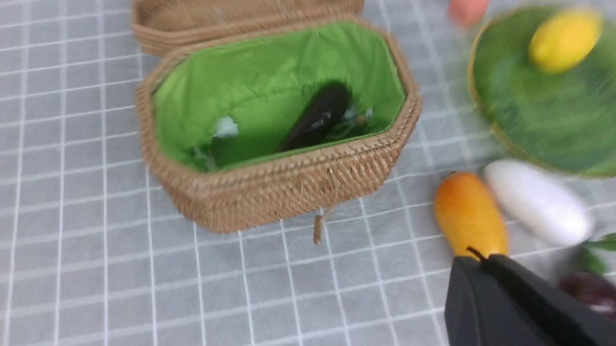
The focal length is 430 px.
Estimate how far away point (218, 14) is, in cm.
57.2
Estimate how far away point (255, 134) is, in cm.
52.2
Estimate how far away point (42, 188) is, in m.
0.508
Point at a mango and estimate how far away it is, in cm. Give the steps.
Position in the image: (468, 213)
Opposite edges: (443, 232), (496, 205)
Size in pixels = sqrt((496 - 443)**2 + (232 - 205)**2) = 59 px
Physical size ~ 6.2 cm
Depth = focal length * physical size / size in pixels = 430 * 6.2 / 59 = 45.2 cm
